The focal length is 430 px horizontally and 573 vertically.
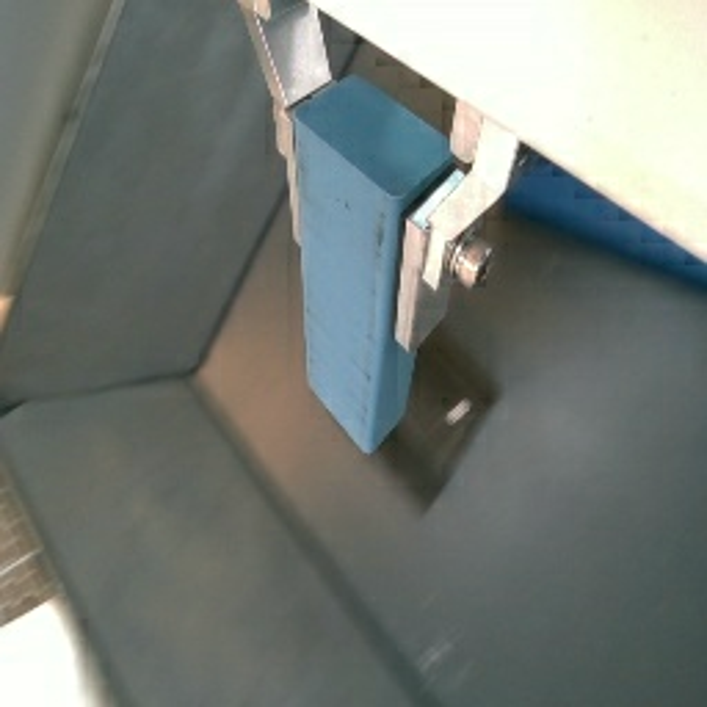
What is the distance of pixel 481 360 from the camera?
16.45 inches

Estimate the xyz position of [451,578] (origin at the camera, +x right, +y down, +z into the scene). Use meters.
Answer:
(0.105, 0.167, 0.424)

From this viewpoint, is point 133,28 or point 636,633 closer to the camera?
point 636,633

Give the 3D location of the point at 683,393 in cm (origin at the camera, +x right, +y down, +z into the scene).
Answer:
(28.0, 2.5, 35.3)

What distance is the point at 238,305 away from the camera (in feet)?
1.751

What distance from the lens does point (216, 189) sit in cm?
48.8

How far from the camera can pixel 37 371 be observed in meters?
0.508

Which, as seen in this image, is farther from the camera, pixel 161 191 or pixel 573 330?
pixel 161 191

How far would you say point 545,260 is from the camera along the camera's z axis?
1.304 feet

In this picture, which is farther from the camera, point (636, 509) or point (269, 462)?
point (269, 462)

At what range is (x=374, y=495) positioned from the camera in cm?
45.9

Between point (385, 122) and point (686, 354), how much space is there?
0.356 metres

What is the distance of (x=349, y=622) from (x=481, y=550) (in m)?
0.148

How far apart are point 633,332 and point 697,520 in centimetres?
12.3

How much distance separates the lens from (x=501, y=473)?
0.408 meters

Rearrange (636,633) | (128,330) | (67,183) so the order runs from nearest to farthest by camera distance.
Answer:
(636,633) < (67,183) < (128,330)

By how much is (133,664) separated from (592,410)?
1.513 ft

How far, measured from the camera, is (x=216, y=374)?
0.547 m

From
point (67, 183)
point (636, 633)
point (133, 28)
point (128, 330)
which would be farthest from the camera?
point (128, 330)

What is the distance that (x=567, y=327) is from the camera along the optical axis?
0.389 meters

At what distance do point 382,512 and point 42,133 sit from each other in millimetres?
477

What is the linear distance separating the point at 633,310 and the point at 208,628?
0.456 meters

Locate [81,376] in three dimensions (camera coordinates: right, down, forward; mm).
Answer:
(-323, 22, 523)
